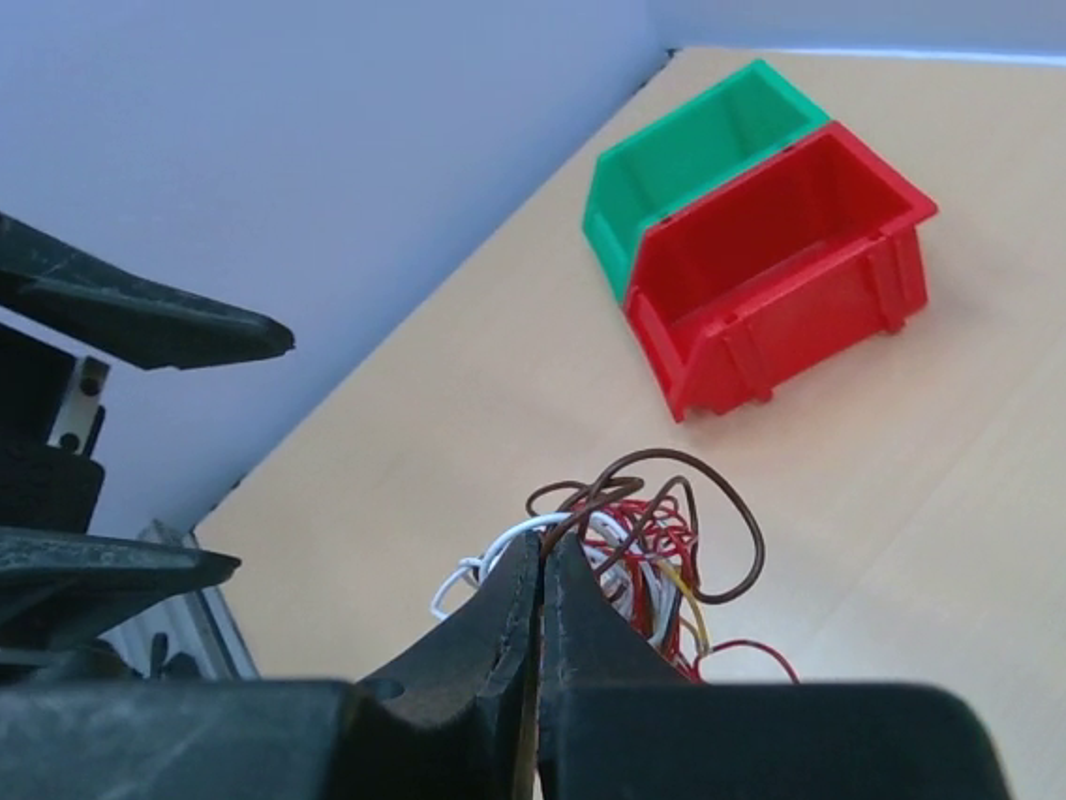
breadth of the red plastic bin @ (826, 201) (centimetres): 13.0
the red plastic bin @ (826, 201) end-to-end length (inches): 7.5
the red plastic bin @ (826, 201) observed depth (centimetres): 49.5
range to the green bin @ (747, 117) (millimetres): 567
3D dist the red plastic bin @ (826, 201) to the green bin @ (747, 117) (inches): 4.8
